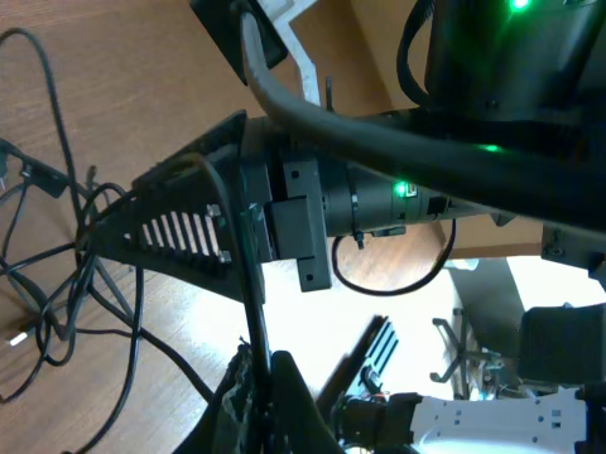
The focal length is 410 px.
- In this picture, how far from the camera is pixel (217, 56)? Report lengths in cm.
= 55.7
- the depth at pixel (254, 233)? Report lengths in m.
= 0.160
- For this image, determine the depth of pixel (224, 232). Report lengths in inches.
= 6.5
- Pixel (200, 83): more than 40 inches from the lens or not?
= No.
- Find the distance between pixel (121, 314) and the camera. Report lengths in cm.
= 40.9
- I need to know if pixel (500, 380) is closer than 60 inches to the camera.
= No.
